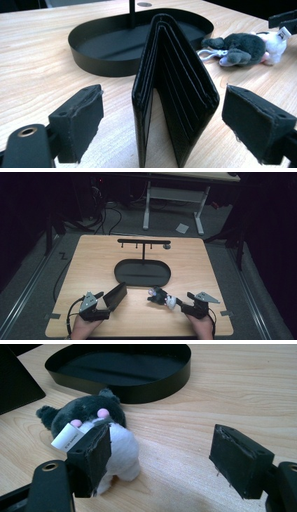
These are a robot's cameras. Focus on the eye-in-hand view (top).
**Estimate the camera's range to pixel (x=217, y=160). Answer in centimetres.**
14.7 centimetres

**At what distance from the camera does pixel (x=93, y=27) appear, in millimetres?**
297 millimetres

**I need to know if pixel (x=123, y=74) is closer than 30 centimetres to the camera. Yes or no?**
yes

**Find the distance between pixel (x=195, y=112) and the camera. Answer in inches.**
3.0 inches

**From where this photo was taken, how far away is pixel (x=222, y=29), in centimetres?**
38.9 centimetres

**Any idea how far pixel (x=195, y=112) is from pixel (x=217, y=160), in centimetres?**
10.2 centimetres

